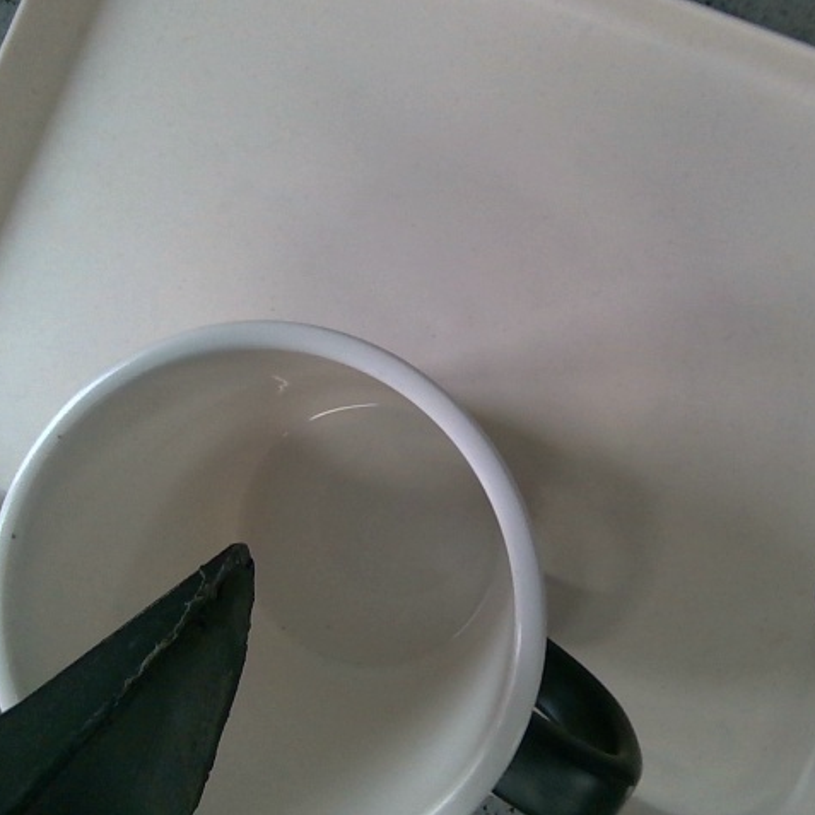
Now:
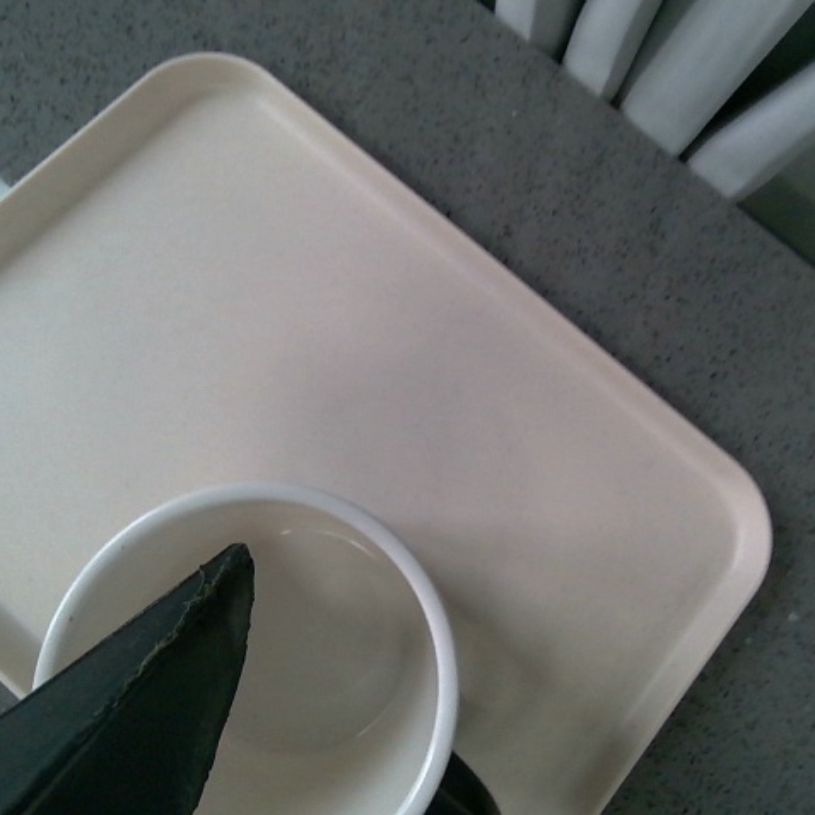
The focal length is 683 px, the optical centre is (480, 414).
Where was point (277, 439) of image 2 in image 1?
[384, 289]
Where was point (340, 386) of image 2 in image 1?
[437, 200]
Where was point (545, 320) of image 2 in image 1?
[670, 22]
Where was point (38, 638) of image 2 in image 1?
hidden
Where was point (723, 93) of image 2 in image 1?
out of view
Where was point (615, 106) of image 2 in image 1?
out of view
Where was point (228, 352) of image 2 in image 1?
[290, 205]
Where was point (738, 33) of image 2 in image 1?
out of view
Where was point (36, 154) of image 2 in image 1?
out of view
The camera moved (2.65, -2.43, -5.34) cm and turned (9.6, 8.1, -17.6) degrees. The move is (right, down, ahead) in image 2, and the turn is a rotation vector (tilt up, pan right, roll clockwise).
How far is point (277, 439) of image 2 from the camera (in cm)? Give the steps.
Same point in image 1: (384, 289)
Lens distortion: small
Without the rotation = (384, 289) rotated by (-9.6, -8.1, 17.6) degrees = (313, 363)
Parallax in y = 363 - 439 = -76 px
Pixels from centre = 363 - 414 = -51 px
Depth = (focal length * move down - pixels from centre * move ahead) / parallax = (683 * (-2.43) - (-51) * (-5.34)) / (-76) = (-1659.69 - 272.34) / (-76) = -1932.03 / (-76) = 25.4 cm
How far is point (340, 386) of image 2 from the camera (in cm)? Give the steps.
Same point in image 1: (437, 200)
Lens distortion: small
Without the rotation = (437, 200) rotated by (-9.6, -8.1, 17.6) degrees = (392, 300)
Parallax in y = 300 - 386 = -86 px
Pixels from centre = 300 - 414 = -114 px
Depth = (focal length * move down - pixels from centre * move ahead) / parallax = (683 * (-2.43) - (-114) * (-5.34)) / (-86) = (-1659.69 - 608.76) / (-86) = -2268.45 / (-86) = 26.4 cm
